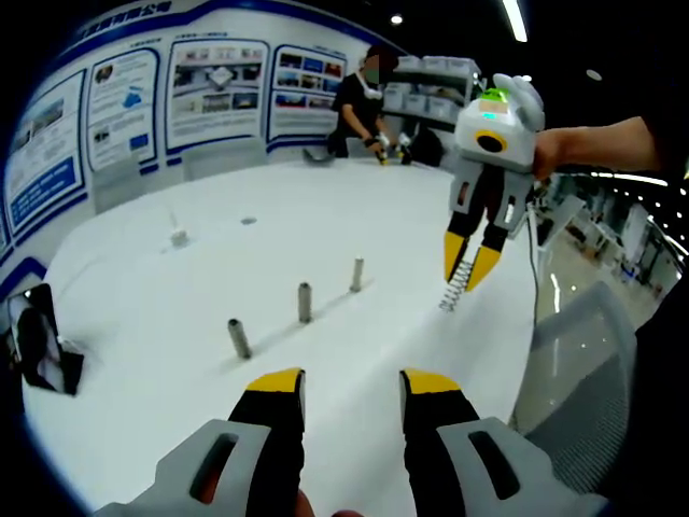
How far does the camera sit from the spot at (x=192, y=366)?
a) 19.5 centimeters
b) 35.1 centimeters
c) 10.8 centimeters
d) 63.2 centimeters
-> a)
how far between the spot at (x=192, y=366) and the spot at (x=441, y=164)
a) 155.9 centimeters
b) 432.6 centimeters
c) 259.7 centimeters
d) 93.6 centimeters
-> c)
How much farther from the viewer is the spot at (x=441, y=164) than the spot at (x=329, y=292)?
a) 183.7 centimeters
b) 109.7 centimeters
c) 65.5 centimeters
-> a)
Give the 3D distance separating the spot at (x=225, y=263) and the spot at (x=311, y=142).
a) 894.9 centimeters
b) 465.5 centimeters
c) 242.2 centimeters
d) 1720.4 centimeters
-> c)
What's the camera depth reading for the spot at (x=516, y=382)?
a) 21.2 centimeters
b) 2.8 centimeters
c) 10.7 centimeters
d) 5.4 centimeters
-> a)
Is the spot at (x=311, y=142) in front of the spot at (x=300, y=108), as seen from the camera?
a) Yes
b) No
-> b)
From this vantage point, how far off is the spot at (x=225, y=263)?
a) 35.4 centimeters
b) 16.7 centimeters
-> a)
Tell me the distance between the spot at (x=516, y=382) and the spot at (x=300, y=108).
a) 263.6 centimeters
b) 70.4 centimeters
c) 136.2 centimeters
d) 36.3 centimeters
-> a)
